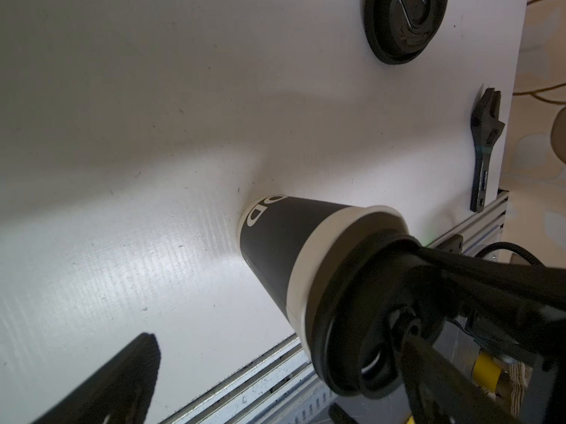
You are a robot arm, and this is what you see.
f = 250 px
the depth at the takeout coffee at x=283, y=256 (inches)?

roughly 5.8 in

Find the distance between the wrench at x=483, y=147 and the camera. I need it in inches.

roughly 15.7 in

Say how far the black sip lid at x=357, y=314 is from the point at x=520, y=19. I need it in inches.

roughly 21.9 in

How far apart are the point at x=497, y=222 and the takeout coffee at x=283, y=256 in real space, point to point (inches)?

roughly 24.1 in

